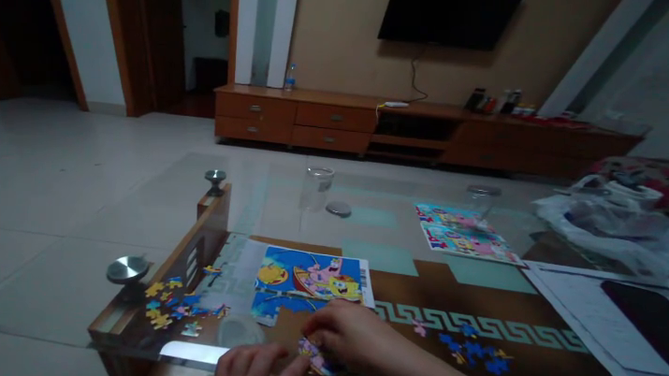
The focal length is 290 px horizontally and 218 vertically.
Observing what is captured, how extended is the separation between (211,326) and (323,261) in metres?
0.327

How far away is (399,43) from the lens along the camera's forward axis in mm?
1823

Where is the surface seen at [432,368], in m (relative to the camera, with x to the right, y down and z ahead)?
(0.072, 0.183, 0.250)

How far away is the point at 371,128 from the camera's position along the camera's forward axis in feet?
5.749

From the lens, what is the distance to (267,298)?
0.380 metres

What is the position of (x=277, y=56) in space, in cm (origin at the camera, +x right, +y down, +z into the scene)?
(-35.4, -108.3, 174.0)

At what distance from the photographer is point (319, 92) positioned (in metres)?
1.893

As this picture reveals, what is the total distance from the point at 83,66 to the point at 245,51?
4.395 ft

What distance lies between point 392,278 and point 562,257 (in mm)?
349

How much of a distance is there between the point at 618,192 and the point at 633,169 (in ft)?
1.866

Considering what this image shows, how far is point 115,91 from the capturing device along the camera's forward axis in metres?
1.963

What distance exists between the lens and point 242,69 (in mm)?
1745

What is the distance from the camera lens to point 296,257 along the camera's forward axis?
46.2 centimetres

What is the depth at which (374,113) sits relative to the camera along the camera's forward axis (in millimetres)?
1689

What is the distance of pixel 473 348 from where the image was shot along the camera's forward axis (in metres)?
0.394

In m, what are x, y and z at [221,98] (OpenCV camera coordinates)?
(-0.653, -0.687, 1.573)

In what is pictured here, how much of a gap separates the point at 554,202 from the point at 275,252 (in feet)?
2.259
